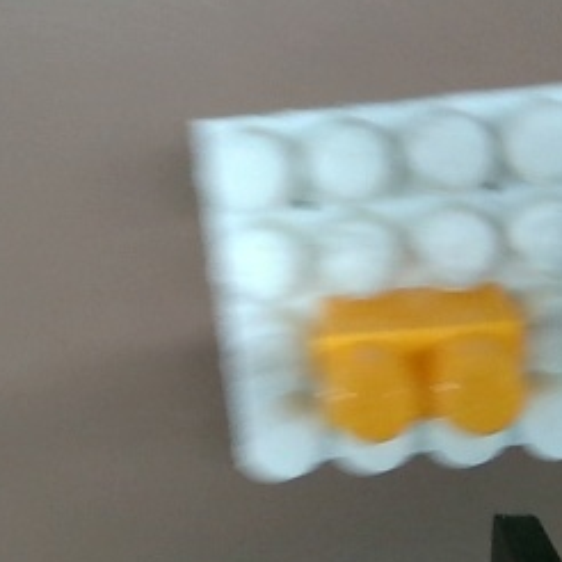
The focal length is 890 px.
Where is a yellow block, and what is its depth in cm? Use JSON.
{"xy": [407, 355], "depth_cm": 27.4}
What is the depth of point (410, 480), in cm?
33.4
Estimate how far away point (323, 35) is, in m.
0.295
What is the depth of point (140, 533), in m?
0.345
